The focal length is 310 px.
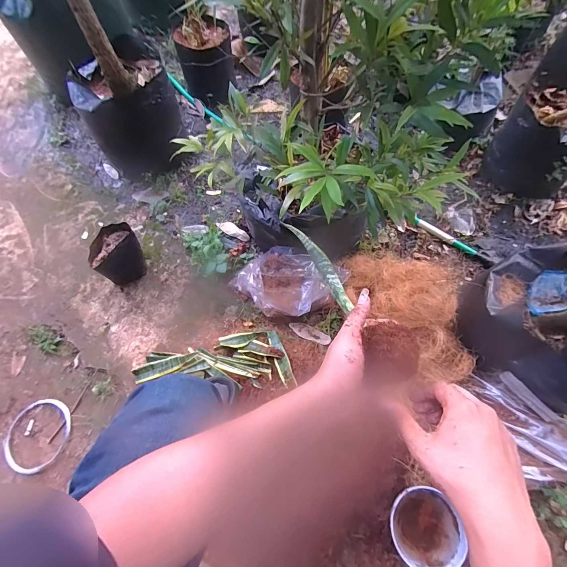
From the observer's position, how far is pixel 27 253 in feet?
3.376

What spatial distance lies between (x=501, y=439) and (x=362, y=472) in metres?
0.490

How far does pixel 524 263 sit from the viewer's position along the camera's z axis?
658 mm

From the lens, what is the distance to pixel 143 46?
1019 millimetres

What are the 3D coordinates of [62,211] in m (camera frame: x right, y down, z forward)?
(-0.777, -0.255, 1.090)

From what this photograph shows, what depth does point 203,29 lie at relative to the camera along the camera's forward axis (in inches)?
47.38

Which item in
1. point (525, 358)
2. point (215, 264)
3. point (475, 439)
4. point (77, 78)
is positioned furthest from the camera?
point (77, 78)

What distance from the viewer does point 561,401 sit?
0.579 meters

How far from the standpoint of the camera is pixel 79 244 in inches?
39.95

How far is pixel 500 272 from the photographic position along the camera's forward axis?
669mm

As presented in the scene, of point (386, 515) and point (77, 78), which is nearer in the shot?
point (386, 515)

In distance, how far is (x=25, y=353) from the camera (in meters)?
0.870

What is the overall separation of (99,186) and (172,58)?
84.9 centimetres

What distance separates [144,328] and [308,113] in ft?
2.350

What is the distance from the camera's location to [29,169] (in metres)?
1.228

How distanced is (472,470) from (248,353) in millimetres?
631

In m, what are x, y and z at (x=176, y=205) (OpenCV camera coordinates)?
(-0.384, -0.278, 1.107)

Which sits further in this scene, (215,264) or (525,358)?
(215,264)

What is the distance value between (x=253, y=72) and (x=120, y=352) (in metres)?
1.279

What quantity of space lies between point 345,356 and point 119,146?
118.8 centimetres

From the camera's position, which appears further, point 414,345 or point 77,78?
point 77,78

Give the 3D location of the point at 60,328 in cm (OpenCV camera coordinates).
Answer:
(-64.8, 13.2, 90.2)

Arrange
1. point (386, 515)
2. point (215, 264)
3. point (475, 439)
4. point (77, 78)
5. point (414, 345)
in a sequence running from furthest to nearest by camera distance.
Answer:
point (77, 78) → point (215, 264) → point (386, 515) → point (414, 345) → point (475, 439)
